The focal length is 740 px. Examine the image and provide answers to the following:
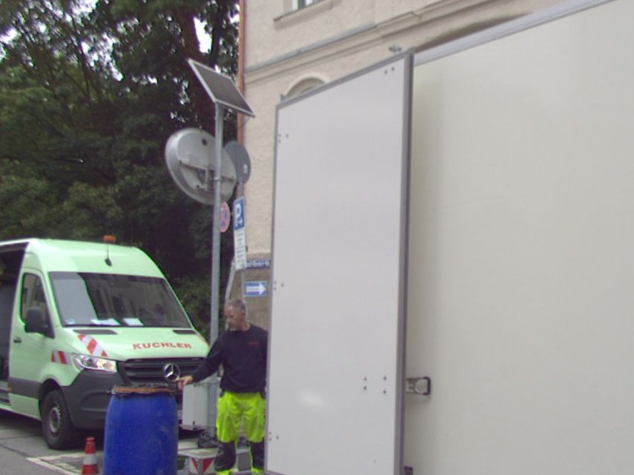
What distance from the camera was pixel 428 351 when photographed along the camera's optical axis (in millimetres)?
3637

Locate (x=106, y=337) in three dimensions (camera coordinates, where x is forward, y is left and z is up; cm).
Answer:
(869, 242, -114)

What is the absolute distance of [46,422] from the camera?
28.8ft

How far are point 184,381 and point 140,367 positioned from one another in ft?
2.73

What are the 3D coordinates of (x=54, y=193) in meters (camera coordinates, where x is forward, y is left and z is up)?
(26.41, 8.98, 1.42)

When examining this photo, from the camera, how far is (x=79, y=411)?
8299mm

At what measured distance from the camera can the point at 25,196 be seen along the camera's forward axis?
78.8ft

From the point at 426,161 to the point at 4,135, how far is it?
23.6 m

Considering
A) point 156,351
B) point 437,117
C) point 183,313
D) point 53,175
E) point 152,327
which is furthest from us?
point 53,175

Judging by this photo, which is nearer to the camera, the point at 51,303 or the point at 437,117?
the point at 437,117

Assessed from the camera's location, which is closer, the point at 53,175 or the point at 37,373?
the point at 37,373

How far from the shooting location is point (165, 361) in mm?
8735

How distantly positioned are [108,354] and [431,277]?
18.6 feet

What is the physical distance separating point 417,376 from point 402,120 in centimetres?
126

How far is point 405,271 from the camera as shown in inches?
142

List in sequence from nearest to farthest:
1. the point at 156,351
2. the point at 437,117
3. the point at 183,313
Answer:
1. the point at 437,117
2. the point at 156,351
3. the point at 183,313

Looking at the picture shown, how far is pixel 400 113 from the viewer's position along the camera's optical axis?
12.3ft

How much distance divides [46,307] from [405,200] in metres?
6.63

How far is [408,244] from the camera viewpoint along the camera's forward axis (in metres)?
3.59

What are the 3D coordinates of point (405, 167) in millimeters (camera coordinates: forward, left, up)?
(3658, -439, 334)

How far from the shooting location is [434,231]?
3723mm

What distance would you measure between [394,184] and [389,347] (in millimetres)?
786
